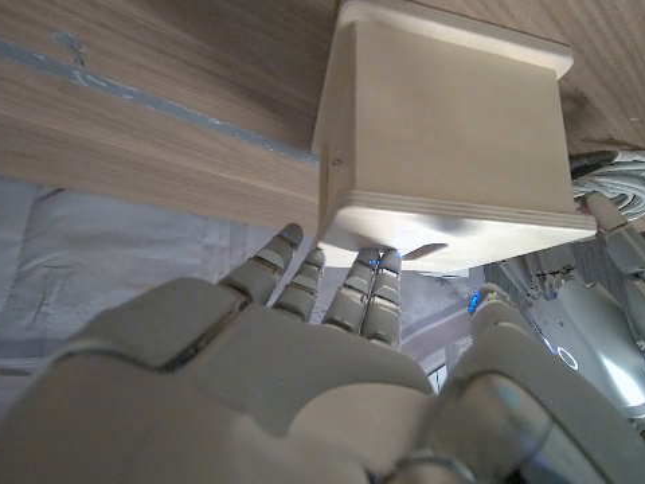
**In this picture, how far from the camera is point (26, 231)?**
20.7 inches

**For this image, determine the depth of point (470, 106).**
4.9 inches

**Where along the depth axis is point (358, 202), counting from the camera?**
4.2 inches

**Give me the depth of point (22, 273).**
20.3 inches

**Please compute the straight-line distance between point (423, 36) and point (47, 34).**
10.4 inches

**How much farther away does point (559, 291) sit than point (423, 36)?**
3.9 inches

